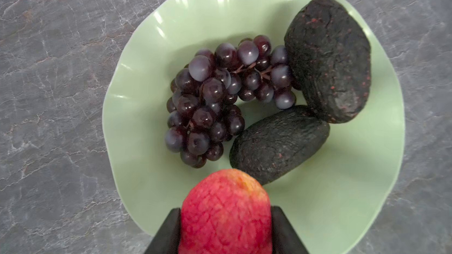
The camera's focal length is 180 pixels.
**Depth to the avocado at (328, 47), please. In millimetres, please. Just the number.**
122

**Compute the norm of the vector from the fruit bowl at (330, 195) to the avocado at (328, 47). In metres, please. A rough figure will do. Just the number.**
0.10

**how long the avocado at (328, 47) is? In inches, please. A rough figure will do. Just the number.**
3

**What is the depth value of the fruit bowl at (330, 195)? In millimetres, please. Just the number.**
140

